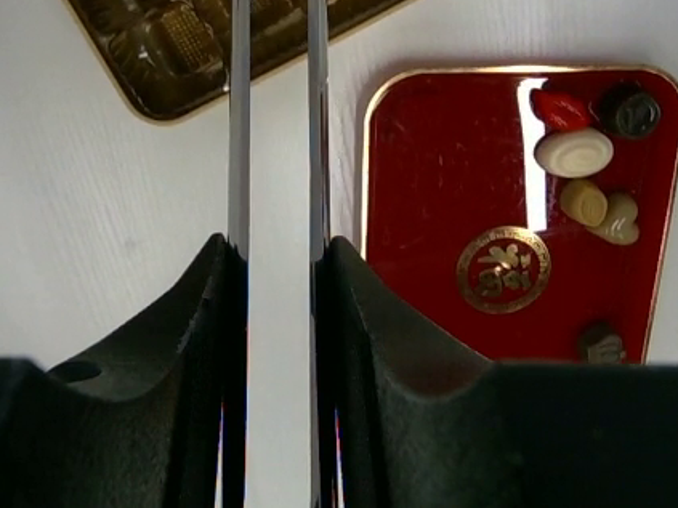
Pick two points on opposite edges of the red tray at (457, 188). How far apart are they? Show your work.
True span: about 16.4 cm
Edges: (364, 207), (669, 215)
Apparent span = sqrt((669 - 364)^2 + (215 - 207)^2) = 305 px
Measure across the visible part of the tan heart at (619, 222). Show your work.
True span: about 2.5 cm
Edges: (609, 241), (633, 200)
Apparent span = sqrt((633 - 609)^2 + (241 - 200)^2) = 48 px
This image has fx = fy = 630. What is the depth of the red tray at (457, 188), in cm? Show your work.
Distance = focal length * true span / apparent span = 630 * 16.4 / 305 = 33.9 cm
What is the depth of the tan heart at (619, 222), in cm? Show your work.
Distance = focal length * true span / apparent span = 630 * 2.5 / 48 = 32.8 cm
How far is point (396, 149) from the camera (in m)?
0.34
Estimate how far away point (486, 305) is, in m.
0.37
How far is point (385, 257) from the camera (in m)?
0.36
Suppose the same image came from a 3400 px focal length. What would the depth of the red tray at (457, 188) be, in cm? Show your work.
Distance = focal length * true span / apparent span = 3400 * 16.4 / 305 = 182.8 cm
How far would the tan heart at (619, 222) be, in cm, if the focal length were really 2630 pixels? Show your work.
Distance = focal length * true span / apparent span = 2630 * 2.5 / 48 = 137.0 cm
